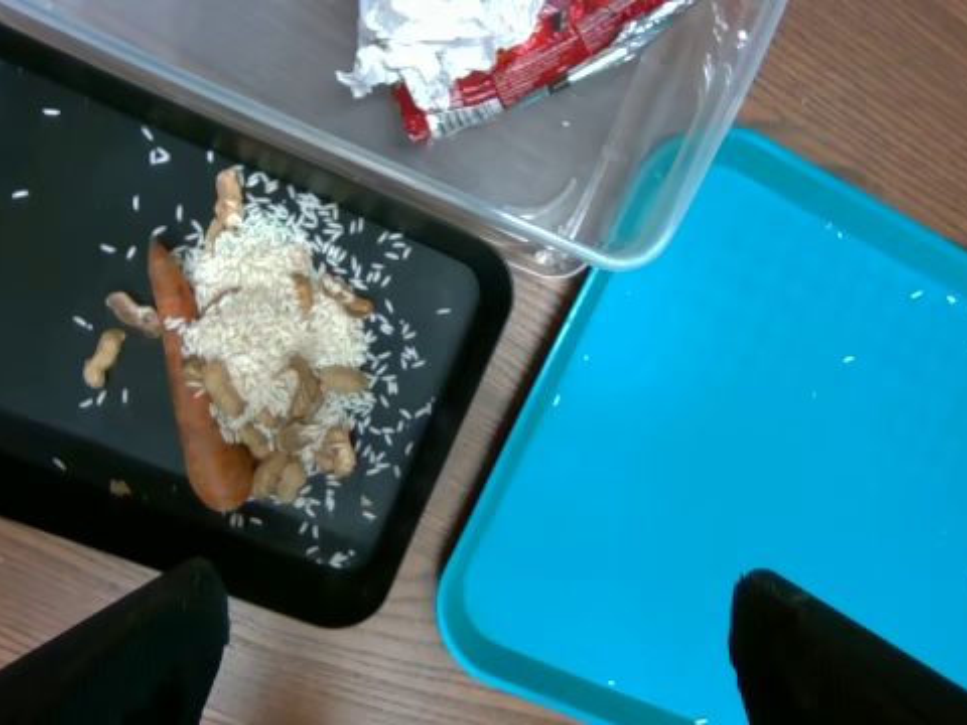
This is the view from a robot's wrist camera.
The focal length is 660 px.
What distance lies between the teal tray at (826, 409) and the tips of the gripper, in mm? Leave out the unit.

313

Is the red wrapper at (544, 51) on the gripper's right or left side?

right

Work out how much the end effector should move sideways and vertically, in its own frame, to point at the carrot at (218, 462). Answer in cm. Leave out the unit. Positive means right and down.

-11.7, 9.5

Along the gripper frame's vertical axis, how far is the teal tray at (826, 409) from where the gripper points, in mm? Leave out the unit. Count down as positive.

102

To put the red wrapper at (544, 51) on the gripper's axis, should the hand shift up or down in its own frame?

up

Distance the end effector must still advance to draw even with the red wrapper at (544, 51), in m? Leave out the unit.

0.243

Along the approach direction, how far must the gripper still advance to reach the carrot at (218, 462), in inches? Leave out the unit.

6.7

